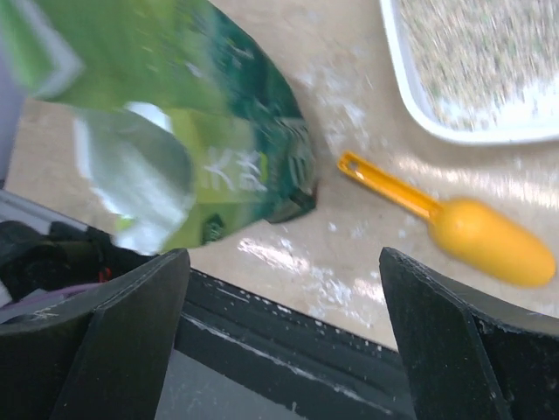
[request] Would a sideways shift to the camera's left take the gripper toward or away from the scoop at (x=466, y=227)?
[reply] away from
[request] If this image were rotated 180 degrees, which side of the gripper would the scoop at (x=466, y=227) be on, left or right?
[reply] left
